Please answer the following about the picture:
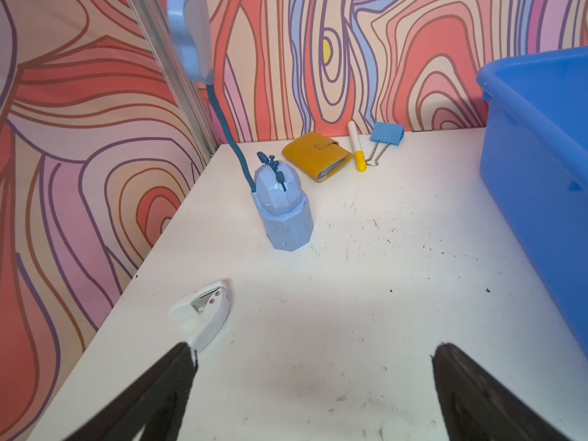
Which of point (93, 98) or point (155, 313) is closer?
point (155, 313)

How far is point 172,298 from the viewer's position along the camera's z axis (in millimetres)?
311

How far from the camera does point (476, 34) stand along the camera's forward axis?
360 millimetres

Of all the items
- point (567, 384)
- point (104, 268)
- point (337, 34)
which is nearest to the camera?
point (567, 384)

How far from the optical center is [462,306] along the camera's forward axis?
0.23m

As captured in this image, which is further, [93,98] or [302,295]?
[93,98]

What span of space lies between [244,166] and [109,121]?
259 millimetres

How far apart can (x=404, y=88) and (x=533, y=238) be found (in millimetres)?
308

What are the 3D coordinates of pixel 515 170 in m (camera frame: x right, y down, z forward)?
(0.231, -0.049, 0.246)

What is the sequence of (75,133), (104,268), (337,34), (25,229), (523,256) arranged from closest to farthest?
(523,256), (25,229), (75,133), (104,268), (337,34)

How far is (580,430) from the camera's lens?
0.17 meters

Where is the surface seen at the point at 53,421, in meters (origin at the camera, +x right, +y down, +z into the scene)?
(-0.214, 0.169, 0.250)

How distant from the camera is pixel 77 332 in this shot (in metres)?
0.34

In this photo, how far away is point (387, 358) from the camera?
0.22m

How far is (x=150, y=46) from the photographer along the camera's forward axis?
437 mm

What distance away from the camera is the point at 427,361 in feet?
0.70

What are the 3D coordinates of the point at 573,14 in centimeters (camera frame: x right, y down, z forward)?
(39.4, -27.2, 32.2)

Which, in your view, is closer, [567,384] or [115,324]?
[567,384]

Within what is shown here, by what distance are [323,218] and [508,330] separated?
220mm

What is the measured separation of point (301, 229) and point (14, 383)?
1.068 ft

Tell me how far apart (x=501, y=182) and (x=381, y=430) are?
27.2 centimetres

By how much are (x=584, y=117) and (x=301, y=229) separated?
37.6cm

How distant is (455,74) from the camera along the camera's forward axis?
39.9 cm
